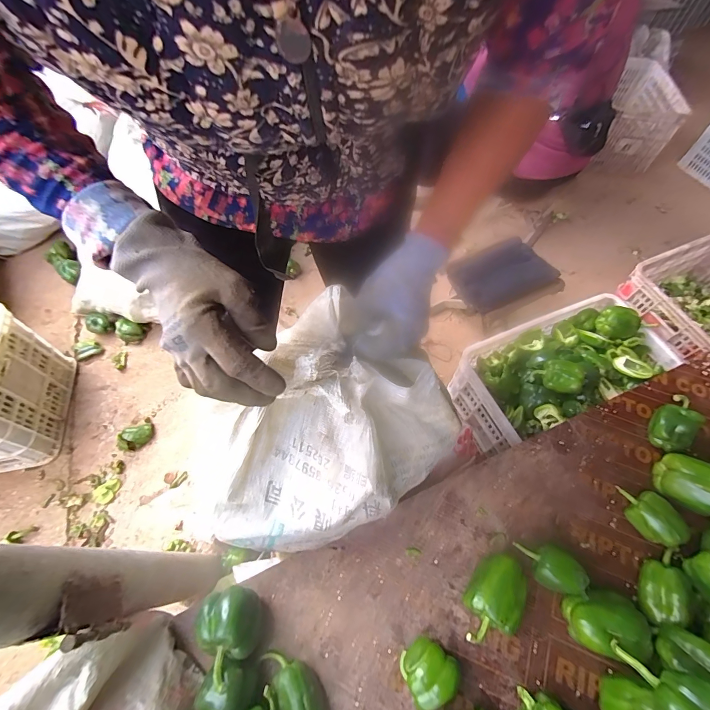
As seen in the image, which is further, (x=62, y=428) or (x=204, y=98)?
(x=62, y=428)

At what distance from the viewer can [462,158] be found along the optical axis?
1.099ft

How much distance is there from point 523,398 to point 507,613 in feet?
1.674

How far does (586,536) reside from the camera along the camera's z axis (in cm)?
63.2

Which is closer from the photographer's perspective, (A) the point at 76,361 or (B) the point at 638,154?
(A) the point at 76,361

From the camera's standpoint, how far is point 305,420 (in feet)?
1.515

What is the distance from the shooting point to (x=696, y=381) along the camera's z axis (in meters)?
0.807

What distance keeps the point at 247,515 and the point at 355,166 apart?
1.460ft

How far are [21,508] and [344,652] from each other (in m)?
0.940

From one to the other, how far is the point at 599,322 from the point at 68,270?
1753 mm

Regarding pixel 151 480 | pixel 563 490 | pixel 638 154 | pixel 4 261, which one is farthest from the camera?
pixel 638 154

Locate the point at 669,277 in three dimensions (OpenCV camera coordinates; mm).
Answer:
(1134, -281, 1281)

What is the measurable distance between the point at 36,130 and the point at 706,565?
92.1 centimetres

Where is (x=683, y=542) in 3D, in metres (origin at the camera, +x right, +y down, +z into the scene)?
(0.537, 0.307, 0.582)

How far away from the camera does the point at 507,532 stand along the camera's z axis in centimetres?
62.3

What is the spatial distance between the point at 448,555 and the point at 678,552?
383mm

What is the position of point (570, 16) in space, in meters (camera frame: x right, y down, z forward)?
(0.142, -0.223, 0.234)

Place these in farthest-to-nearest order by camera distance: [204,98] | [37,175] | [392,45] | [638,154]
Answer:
[638,154]
[37,175]
[204,98]
[392,45]

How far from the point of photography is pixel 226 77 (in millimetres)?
184

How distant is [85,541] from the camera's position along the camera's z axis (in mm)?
895

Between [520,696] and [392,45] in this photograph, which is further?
[520,696]

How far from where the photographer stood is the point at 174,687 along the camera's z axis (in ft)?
1.548

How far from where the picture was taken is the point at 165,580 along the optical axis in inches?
22.30
